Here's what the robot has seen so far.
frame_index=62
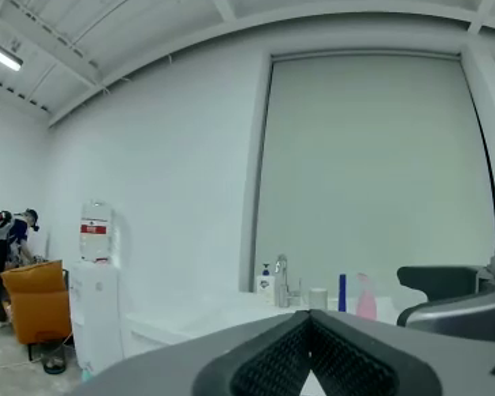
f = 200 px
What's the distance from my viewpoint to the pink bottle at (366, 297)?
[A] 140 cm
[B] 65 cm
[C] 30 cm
[B]

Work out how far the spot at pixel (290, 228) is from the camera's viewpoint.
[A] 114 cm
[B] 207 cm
[A]

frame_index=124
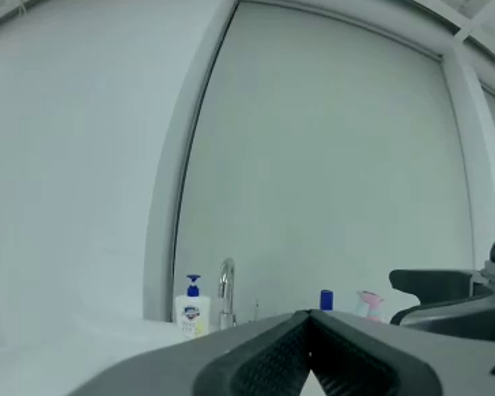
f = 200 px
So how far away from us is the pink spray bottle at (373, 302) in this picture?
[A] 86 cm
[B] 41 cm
[B]

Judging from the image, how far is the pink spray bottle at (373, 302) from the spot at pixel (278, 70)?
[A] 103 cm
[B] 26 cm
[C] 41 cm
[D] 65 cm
[A]

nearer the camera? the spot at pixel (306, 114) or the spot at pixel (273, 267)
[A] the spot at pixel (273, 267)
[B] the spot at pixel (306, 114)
[A]

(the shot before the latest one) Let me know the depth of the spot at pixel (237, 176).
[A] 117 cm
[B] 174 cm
[A]

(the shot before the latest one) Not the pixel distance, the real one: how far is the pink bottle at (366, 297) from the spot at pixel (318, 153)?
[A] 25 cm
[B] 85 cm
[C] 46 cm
[B]

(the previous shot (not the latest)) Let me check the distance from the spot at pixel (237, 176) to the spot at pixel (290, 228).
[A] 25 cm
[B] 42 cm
[B]

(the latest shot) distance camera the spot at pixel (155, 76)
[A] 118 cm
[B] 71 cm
[B]

